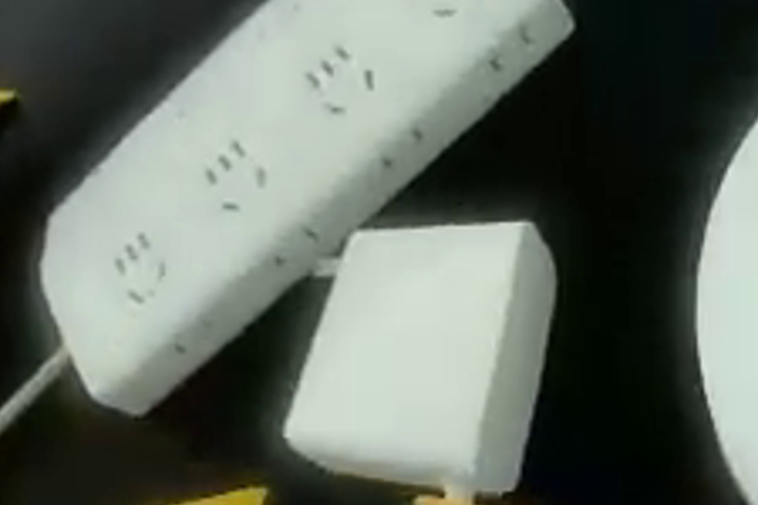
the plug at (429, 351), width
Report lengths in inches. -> roughly 2.1 in
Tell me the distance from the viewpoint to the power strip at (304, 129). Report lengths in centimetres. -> The power strip at (304, 129) sits about 21.7 cm away.
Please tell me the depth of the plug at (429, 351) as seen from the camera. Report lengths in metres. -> I'd say 0.152 m.
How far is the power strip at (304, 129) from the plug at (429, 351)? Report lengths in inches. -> I get 3.5 in.
